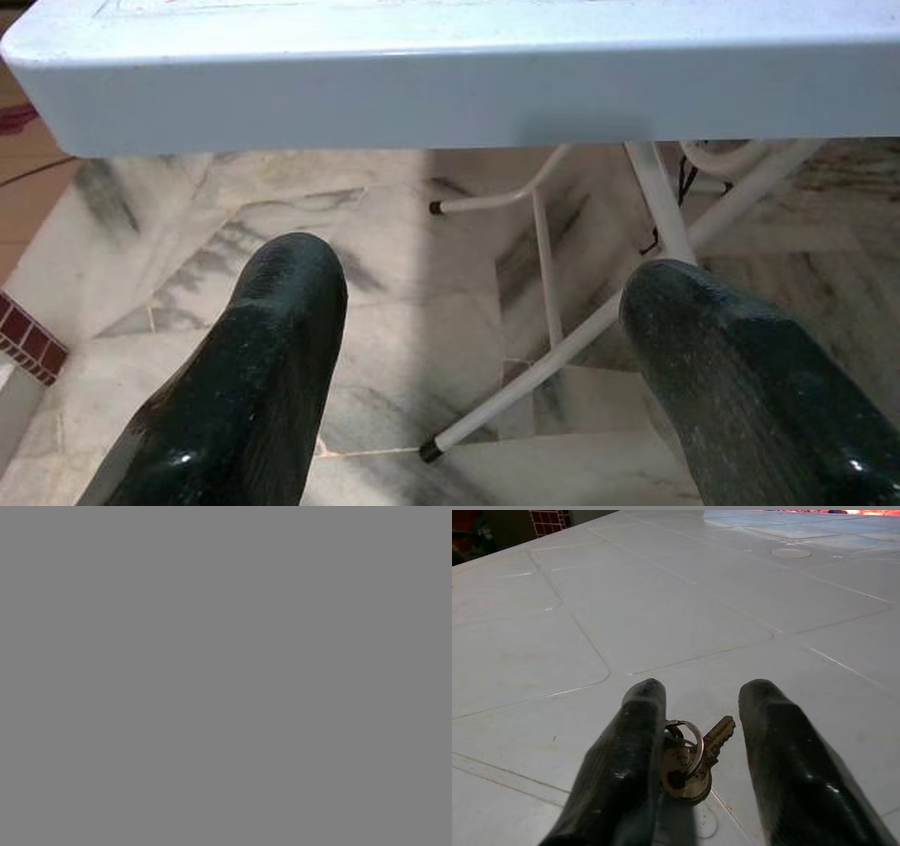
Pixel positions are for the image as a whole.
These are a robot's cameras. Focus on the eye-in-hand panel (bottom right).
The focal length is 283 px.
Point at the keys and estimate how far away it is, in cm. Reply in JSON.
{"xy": [690, 755], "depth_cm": 10.6}
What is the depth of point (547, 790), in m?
0.100
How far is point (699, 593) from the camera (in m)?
0.246
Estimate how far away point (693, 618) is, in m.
0.207
